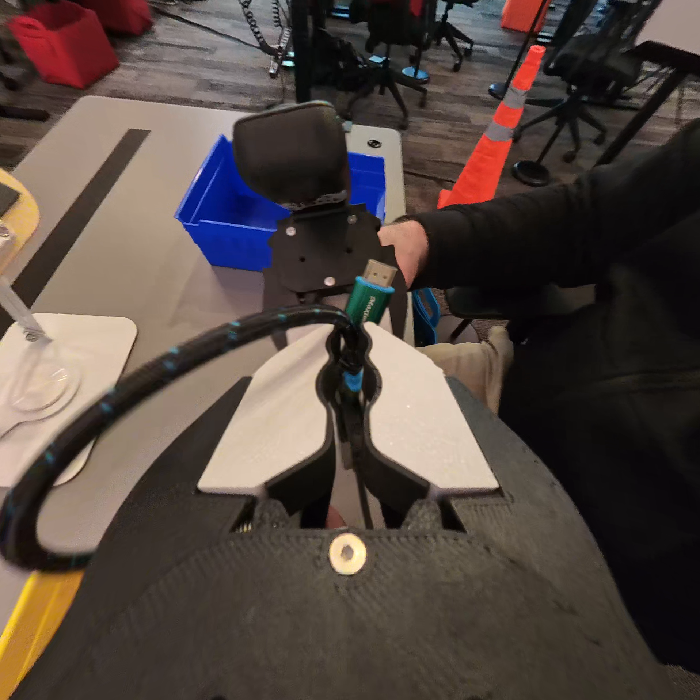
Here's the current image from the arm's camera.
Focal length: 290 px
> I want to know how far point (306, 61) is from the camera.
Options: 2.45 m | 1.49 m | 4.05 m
1.49 m
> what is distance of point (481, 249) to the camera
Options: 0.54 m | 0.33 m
0.33 m
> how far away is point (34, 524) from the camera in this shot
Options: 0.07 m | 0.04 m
0.07 m
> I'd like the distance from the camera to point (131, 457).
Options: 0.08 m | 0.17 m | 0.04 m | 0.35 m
0.35 m
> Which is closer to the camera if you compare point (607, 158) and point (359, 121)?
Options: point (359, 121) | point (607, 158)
point (607, 158)
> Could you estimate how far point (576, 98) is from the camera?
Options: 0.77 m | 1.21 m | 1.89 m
1.89 m
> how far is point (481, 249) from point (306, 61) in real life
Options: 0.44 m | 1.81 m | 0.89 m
1.81 m
